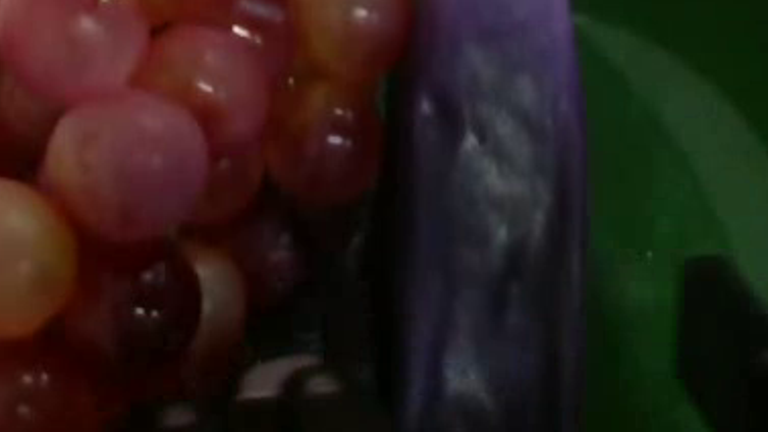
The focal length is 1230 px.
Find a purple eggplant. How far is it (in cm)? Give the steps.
Pixel: (489, 164)
Edge pixels: (401, 109), (582, 112)
Span in the image = sqrt((582 - 401)^2 + (112 - 109)^2) = 181 px
Real span: about 2.8 cm
Depth = focal length * real span / span in the image = 1230 * 2.8 / 181 = 19.0 cm
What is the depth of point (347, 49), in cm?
19.6
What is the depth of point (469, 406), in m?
0.179
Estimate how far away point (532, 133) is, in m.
0.187
